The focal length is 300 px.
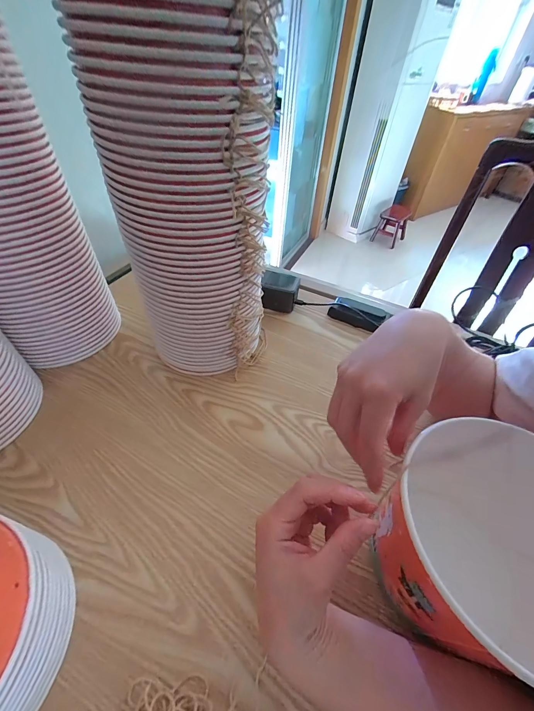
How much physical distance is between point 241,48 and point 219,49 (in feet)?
0.05

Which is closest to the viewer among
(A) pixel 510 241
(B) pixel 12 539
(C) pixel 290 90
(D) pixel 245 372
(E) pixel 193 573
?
(B) pixel 12 539

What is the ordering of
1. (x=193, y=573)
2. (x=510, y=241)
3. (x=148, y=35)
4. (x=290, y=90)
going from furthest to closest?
(x=290, y=90)
(x=510, y=241)
(x=193, y=573)
(x=148, y=35)

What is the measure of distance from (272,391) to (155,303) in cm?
20.1

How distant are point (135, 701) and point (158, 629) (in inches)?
1.57

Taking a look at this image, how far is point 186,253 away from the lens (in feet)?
1.13

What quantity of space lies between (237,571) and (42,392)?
33.6 cm

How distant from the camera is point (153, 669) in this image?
233 mm

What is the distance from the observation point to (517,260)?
2.933 feet

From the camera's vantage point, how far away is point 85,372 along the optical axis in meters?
0.43

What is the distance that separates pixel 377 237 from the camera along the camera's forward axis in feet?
8.30

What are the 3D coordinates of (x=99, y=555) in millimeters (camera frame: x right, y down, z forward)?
(-159, 190, 281)

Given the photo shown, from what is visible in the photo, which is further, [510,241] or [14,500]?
[510,241]

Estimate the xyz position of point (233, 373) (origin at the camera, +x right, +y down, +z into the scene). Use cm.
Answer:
(-5.0, 2.7, 44.1)

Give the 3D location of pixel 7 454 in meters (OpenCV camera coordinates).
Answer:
(-0.299, 0.114, 0.342)

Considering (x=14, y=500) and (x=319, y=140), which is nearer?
(x=14, y=500)

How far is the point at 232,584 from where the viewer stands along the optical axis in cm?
27.3

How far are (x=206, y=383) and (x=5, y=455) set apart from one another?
0.24 meters

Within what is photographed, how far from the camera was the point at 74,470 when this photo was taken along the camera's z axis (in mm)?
334

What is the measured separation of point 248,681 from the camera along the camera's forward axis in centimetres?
23.3

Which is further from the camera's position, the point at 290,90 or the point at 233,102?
the point at 290,90

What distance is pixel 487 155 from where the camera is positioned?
769 mm

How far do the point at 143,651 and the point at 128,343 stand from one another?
0.37 m
